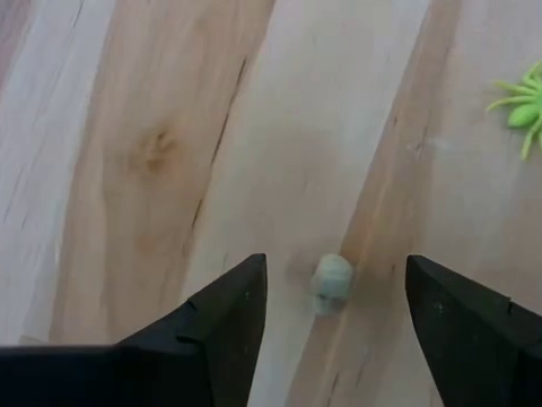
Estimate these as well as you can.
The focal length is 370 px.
sideways + vertical offset from gripper axis to the pale skull @ (332, 283)

left 0.1cm and down 0.8cm

Tell me the along-axis distance from the gripper's tips to the pale skull @ (332, 283).

0.5cm

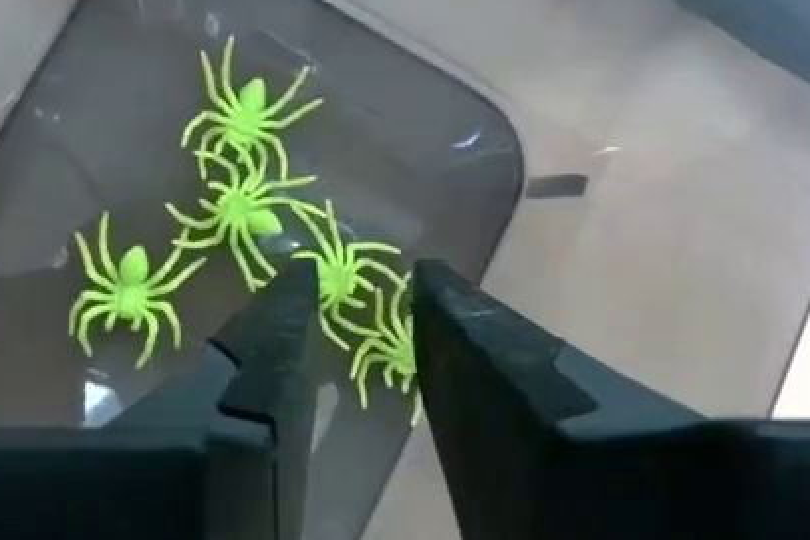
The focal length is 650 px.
Tell me the along-axis distance from the gripper's tips to the dark grey bin @ (719, 171).

7.7cm

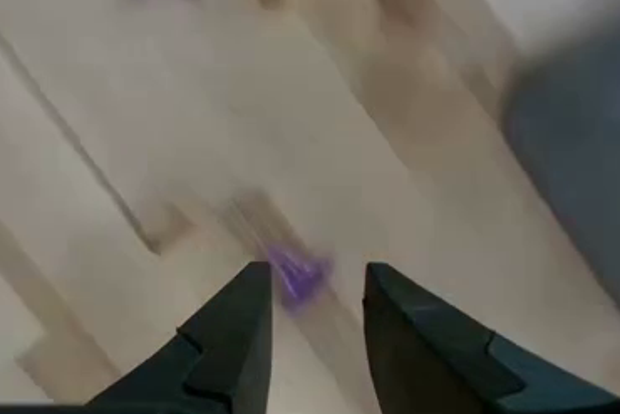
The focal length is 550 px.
Tell me the along-axis distance from the gripper's tips to the purple trinket @ (297, 275).

7.0cm

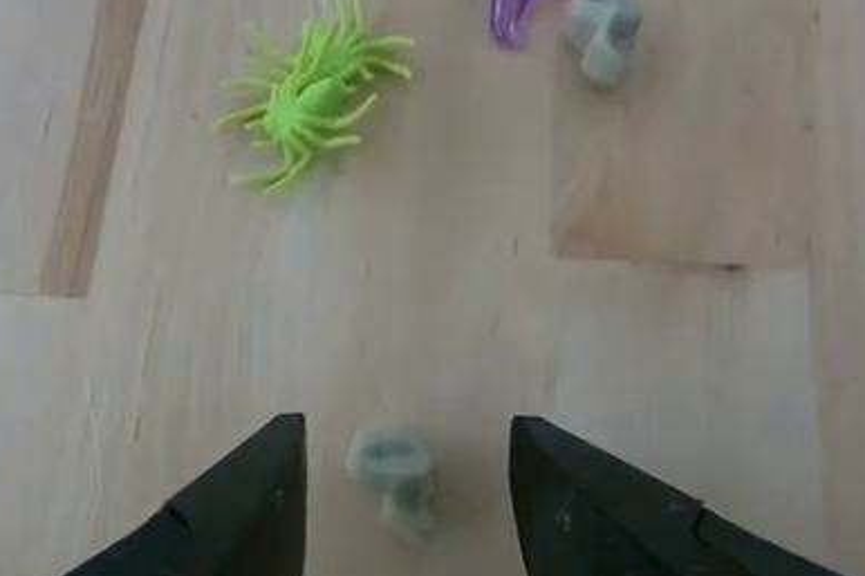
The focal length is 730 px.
Tell me the along-axis distance from the gripper's tips to the spiky lime-green spider @ (312, 104).

4.7cm

